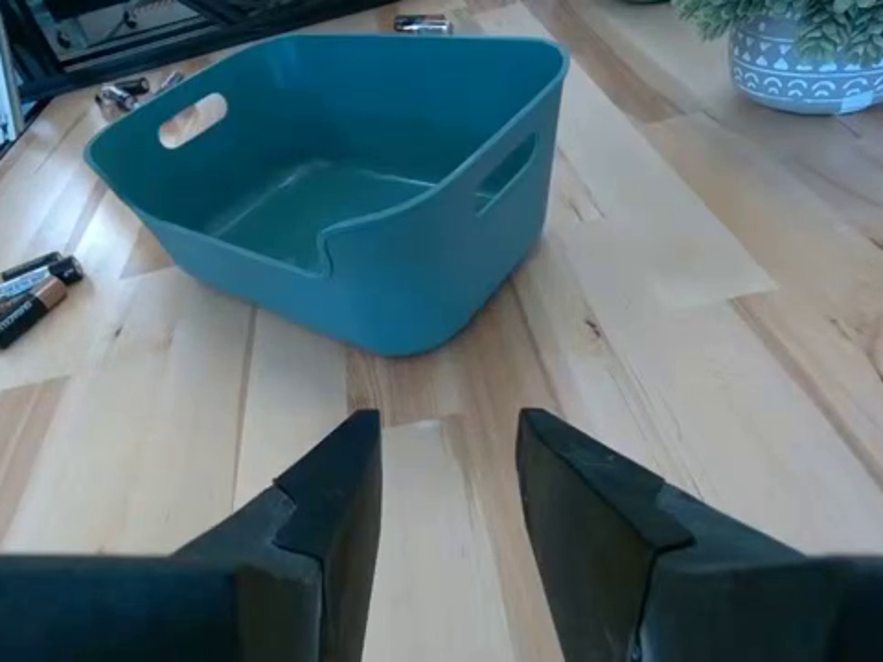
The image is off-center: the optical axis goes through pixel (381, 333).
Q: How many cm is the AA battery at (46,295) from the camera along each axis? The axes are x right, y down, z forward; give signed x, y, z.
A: (-19.4, -2.4, 33.7)
